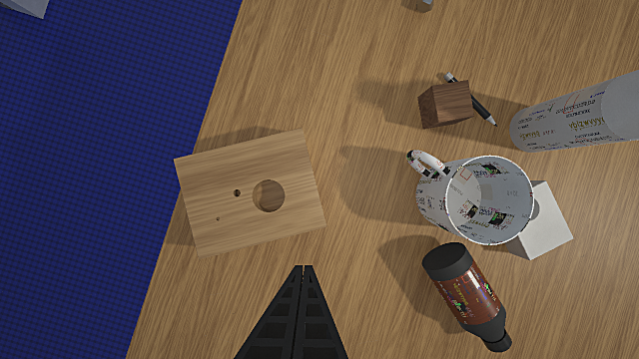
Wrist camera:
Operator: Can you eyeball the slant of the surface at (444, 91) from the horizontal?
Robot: 0 degrees
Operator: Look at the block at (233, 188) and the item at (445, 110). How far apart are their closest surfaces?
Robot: 15.2 cm
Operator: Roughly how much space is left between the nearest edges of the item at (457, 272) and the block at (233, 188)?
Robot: 12.9 cm
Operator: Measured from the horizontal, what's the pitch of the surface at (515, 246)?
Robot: 90 degrees
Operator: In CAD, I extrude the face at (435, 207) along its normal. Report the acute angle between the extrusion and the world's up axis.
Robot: 89 degrees
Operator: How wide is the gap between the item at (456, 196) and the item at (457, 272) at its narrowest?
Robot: 1.2 cm
